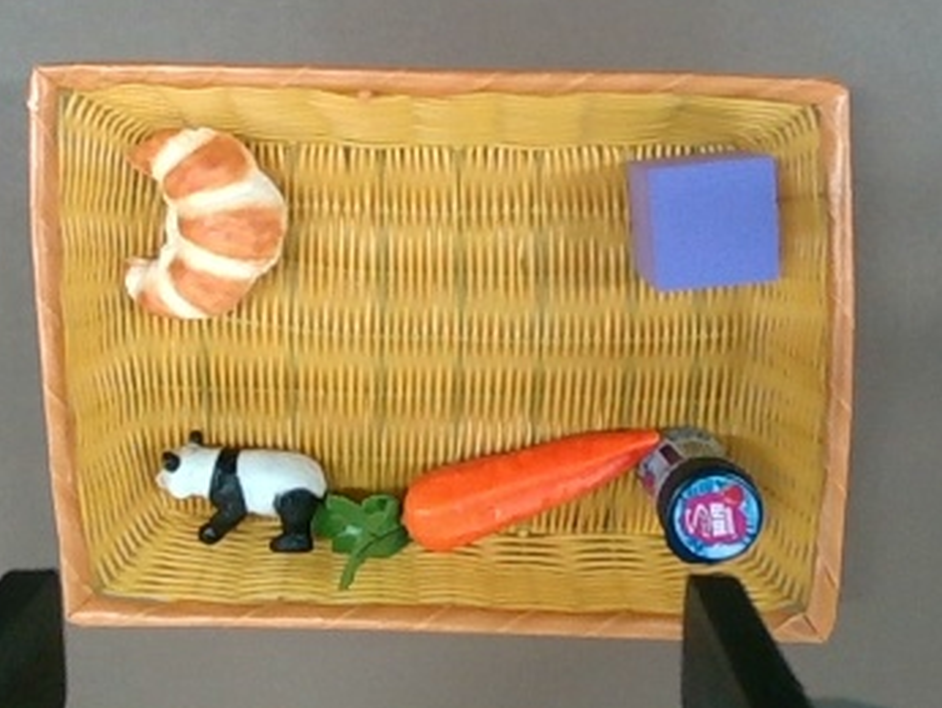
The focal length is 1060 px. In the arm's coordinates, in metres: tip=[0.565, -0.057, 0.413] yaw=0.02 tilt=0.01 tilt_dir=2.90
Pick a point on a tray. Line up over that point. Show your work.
Tray: pixel (458, 309)
Where the gripper would land: (429, 287)
Offset right in the picture ≈ 0.016 m
Offset up in the picture ≈ -0.012 m
Picture right, in the arm's axes = (cos(yaw), sin(yaw)) = (cos(0.02), sin(0.02)) = (1.000, 0.020)
Picture up, in the arm's axes = (-sin(yaw), cos(yaw)) = (-0.020, 1.000)
Move = offset right × picture right + offset up × picture up = 0.016 × (1.000, 0.020) + (-0.012) × (-0.020, 1.000) = (0.016, -0.012) m
Target = tip + move = (0.565, -0.057) + (0.016, -0.012) = (0.581, -0.069) m
Distance to move = √(0.016² + (-0.012)²) = 0.02000 m
Lined up already (within 0.02 m)? 0.02000 ≥ 0.02, so no
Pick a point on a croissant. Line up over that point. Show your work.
Croissant: pixel (221, 200)
Where the gripper would land: (429, 287)
Offset right in the picture ≈ -0.101 m
Offset up in the picture ≈ 0.051 m
Picture right, in the arm's axes = (cos(yaw), sin(yaw)) = (cos(0.02), sin(0.02)) = (1.000, 0.020)
Picture up, in the arm's axes = (-sin(yaw), cos(yaw)) = (-0.020, 1.000)
Move = offset right × picture right + offset up × picture up = -0.101 × (1.000, 0.020) + 0.051 × (-0.020, 1.000) = (-0.102, 0.049) m
Target = tip + move = (0.565, -0.057) + (-0.102, 0.049) = (0.463, -0.008) m
Distance to move = √((-0.102)² + 0.049²) = 0.113 m
Lined up already (within 0.02 m)? 0.113 ≥ 0.02, so no
